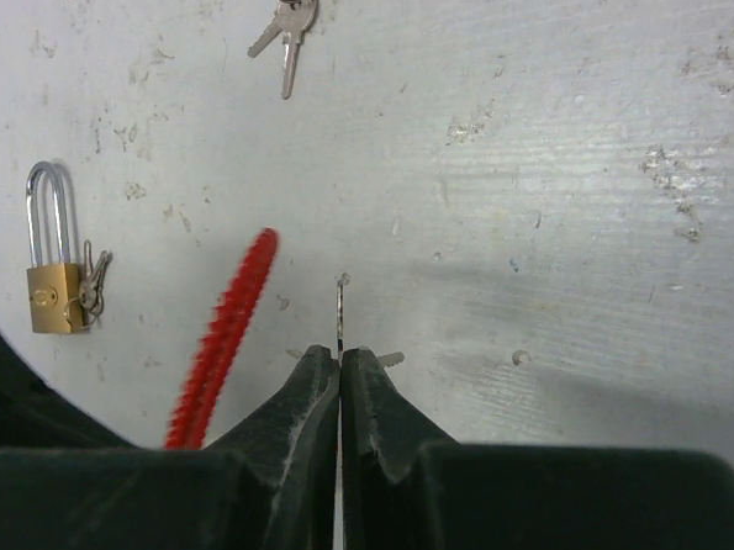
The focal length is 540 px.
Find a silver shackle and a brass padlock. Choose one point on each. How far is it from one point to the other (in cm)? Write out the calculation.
Silver shackle: at (43, 168), depth: about 35.6 cm
Brass padlock: at (54, 279), depth: about 34.9 cm
Gap across the image: about 7.6 cm
Depth gap = 35.6 - 34.9 = 0.7 cm
Straight-line distance = sqrt(gap across the image^2 + depth gap^2) = sqrt(7.6^2 + 0.7^2) = 7.6 cm
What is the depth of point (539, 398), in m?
0.179
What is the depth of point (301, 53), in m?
0.228
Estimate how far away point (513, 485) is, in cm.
3.3
